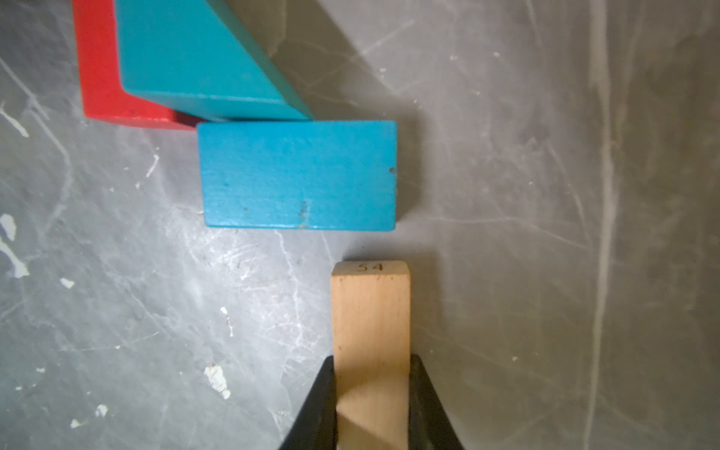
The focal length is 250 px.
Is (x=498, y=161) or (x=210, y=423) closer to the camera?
(x=498, y=161)

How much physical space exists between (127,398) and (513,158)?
17.9cm

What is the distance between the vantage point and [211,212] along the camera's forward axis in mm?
77

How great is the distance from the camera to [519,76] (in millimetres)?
80

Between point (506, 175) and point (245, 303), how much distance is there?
10.5 cm

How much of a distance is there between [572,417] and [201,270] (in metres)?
0.151

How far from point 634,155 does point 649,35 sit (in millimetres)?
33

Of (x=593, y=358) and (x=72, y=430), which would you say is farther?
(x=72, y=430)

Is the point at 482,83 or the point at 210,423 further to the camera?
the point at 210,423

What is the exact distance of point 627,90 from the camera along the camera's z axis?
7.9 cm

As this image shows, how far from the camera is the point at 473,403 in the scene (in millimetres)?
97

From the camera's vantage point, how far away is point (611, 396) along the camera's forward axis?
0.305 feet

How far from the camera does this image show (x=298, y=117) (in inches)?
2.80

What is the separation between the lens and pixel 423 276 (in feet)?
0.299

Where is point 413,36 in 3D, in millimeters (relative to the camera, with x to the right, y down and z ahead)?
(16, -56, 80)

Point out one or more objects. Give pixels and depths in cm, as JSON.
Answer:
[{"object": "teal rectangle", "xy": [300, 175], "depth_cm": 7.4}]

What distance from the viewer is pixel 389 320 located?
0.076 metres

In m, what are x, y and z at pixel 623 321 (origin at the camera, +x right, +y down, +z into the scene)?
(0.092, 0.032, 0.089)
